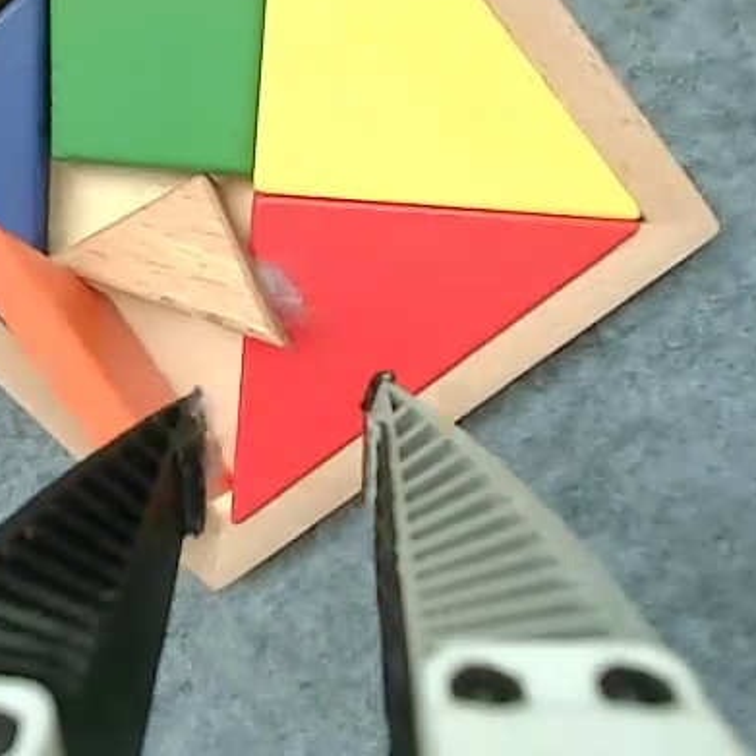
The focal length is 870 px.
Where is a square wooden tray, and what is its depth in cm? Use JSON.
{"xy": [563, 68], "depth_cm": 14.7}
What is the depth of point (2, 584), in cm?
9.0
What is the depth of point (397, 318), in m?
0.161
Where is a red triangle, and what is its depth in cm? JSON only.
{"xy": [389, 302], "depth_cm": 16.0}
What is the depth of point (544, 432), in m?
0.178
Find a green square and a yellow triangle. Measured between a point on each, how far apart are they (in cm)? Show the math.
Green square: at (159, 58), depth: about 14.7 cm
Yellow triangle: at (408, 43), depth: about 14.6 cm
Offset in the image plane: about 4.2 cm
Depth offset = 14.7 - 14.6 = 0.1 cm
Straight-line distance = sqrt(offset in the image plane^2 + depth offset^2) = sqrt(4.2^2 + 0.1^2) = 4.2 cm
